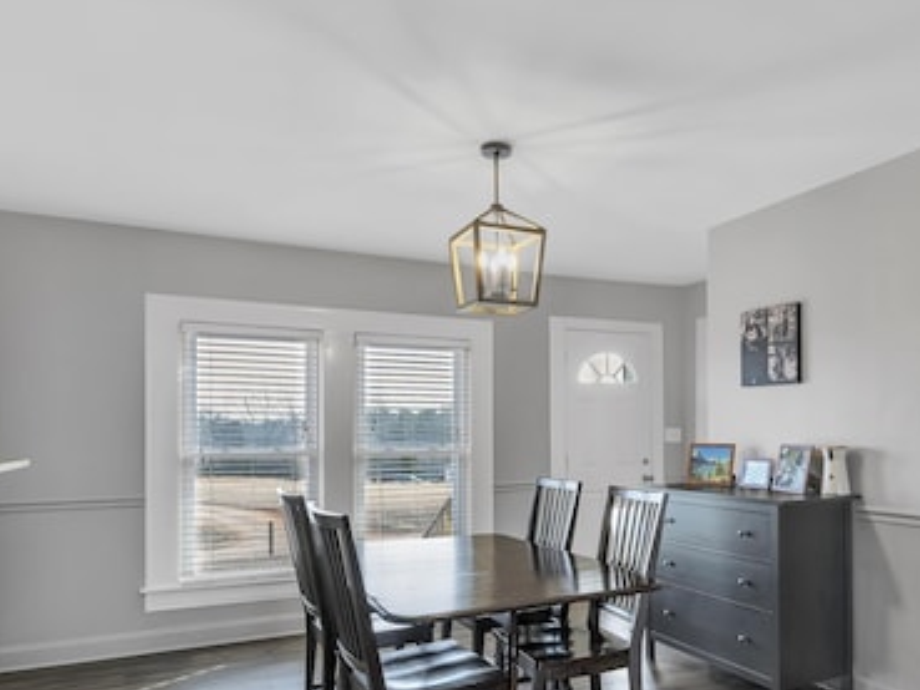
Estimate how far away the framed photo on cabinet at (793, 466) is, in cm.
371.2
